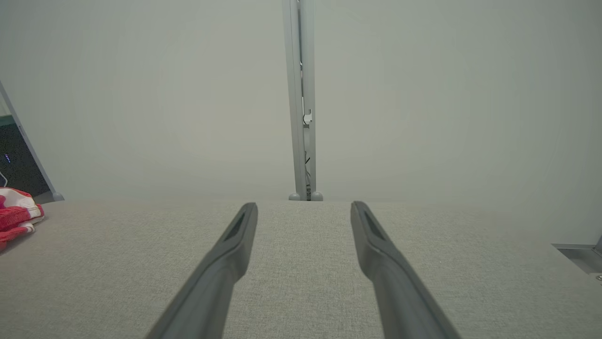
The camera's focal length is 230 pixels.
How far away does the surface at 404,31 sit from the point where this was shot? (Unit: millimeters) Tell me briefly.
Approximately 551 mm.

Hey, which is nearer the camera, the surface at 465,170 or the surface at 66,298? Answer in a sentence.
That would be the surface at 66,298.

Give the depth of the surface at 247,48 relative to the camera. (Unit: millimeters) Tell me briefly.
Maybe 607 mm.

